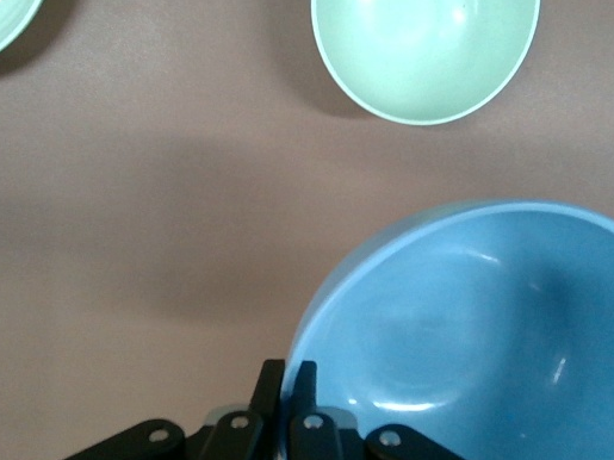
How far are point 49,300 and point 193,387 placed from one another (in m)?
0.132

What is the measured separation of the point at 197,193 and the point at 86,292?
11.6cm

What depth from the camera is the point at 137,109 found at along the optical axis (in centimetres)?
32.1

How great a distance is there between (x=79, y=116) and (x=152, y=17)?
8.4 centimetres

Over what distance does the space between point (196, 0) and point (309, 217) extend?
0.548 ft

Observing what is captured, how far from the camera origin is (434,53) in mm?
314

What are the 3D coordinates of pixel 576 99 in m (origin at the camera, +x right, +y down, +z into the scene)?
(0.202, -0.098, 0.340)

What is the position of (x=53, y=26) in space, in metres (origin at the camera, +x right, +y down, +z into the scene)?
(-0.166, -0.133, 0.303)

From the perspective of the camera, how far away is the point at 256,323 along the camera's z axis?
0.373m

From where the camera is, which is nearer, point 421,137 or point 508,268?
point 508,268

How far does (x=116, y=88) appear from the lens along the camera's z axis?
31.6 centimetres

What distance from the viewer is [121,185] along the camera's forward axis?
33.5cm

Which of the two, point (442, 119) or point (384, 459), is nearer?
point (384, 459)

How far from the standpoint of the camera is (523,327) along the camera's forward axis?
0.188m

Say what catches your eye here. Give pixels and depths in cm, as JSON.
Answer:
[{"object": "blue bowl", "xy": [491, 354], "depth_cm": 19.4}, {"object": "paler mint bowl", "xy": [423, 22], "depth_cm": 31.1}]

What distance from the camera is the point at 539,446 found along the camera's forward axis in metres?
0.179

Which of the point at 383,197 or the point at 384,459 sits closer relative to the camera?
the point at 384,459

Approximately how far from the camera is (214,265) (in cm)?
35.6
